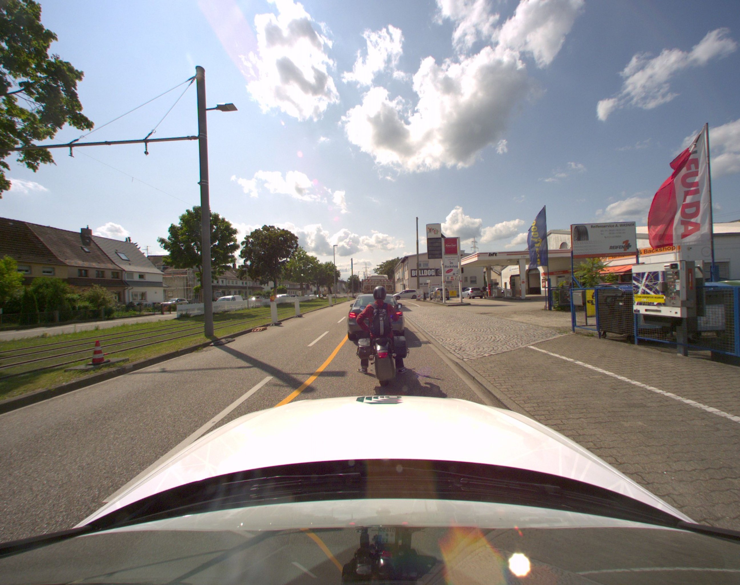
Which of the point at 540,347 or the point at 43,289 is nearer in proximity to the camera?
the point at 540,347

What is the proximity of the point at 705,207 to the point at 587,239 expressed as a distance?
12.4 feet

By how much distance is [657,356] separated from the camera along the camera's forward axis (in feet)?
16.7

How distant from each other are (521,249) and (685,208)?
67.2 feet

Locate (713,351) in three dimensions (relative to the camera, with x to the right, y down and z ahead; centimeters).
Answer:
(596, 105, 488)

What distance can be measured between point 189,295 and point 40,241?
798 inches

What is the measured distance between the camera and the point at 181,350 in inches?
312

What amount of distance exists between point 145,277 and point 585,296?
50.6m

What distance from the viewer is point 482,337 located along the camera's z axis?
8325mm

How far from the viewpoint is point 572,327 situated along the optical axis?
9298 mm

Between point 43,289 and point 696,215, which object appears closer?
point 696,215

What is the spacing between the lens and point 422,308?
21733mm

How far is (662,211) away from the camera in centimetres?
885

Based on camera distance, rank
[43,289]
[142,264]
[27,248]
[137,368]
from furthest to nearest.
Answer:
[142,264] → [27,248] → [43,289] → [137,368]

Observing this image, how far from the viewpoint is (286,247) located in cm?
4279

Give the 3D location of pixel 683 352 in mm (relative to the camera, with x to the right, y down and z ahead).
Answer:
(6054, 1183, 5437)

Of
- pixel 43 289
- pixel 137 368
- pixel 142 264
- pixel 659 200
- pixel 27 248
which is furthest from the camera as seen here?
pixel 142 264

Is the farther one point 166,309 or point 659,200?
point 166,309

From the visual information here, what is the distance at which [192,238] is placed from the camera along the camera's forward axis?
2298cm

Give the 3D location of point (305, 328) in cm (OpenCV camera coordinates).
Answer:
(-306, 165, 1225)

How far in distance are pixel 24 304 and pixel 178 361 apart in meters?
22.3

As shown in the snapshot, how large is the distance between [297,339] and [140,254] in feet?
158

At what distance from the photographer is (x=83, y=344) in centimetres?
1025
